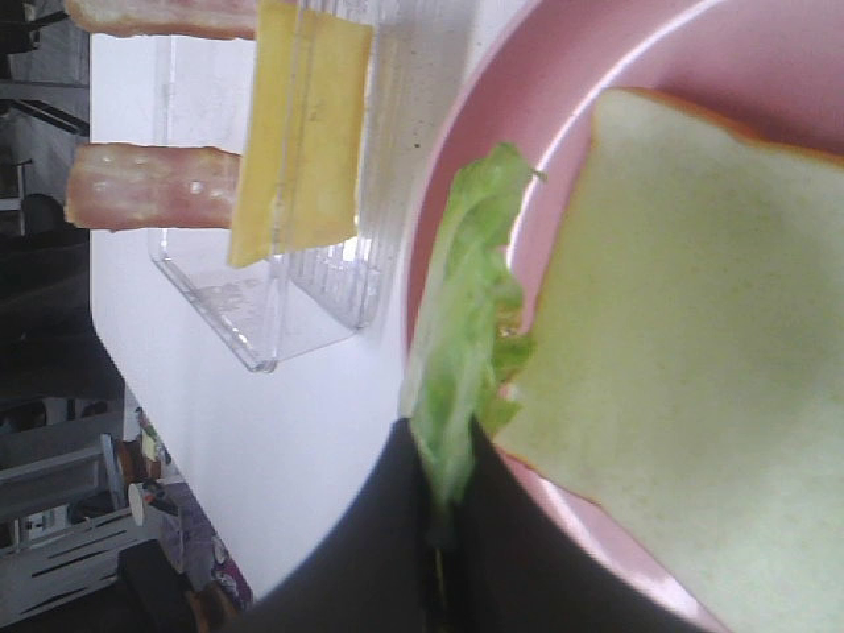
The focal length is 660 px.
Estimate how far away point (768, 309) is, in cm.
12.9
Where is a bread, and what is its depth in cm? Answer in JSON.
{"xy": [687, 343], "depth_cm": 14.4}
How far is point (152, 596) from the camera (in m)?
0.487
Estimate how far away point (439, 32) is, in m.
0.233
